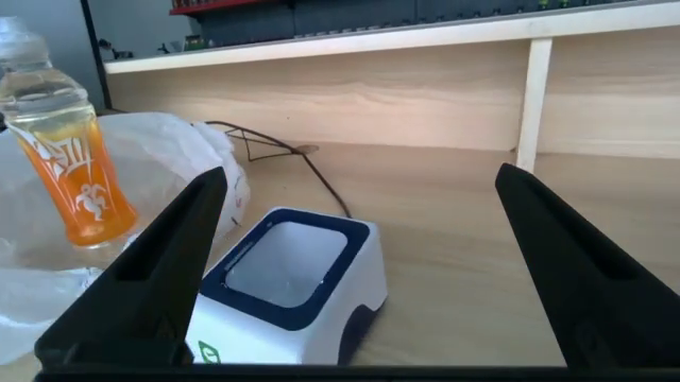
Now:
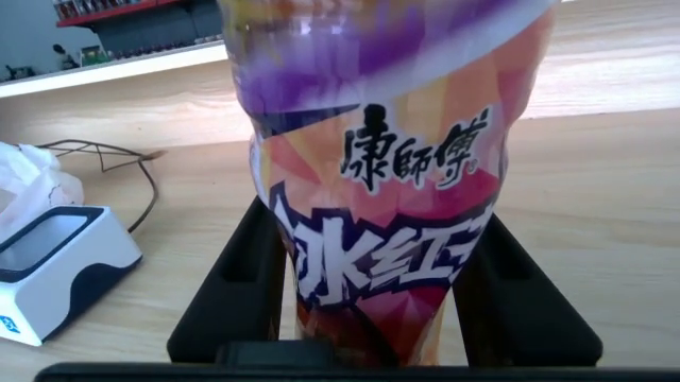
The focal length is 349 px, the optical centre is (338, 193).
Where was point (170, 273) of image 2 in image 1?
[453, 333]
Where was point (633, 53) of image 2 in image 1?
out of view
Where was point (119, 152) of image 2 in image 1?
[266, 141]
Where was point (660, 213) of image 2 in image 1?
out of view
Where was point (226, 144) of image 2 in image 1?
[399, 149]
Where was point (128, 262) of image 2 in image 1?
[378, 303]
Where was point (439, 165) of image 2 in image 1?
out of view
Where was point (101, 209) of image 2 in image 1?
[361, 224]
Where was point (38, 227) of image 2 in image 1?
[270, 235]
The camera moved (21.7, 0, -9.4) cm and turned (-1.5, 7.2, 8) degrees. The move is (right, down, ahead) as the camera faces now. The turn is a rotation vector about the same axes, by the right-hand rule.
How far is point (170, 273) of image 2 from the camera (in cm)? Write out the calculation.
Match in image 1: (453, 333)
Lens distortion: small
Corrected for the turn = (453, 333) rotated by (1.5, -7.2, -8) degrees = (422, 304)
Parallax in x = 422 - 170 = 252 px
Pixels from centre = 422 - 338 = 84 px
Depth = (focal length * move right - pixels from centre * move ahead) / parallax = (349 * 21.7 - 84 * (-9.4)) / 252 = (7573.3 - (-789.6)) / 252 = 8362.9 / 252 = 33.2 cm
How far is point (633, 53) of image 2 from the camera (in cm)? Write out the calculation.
Match in image 1: out of view, so can't triangulate
Estimated depth: about 38.6 cm
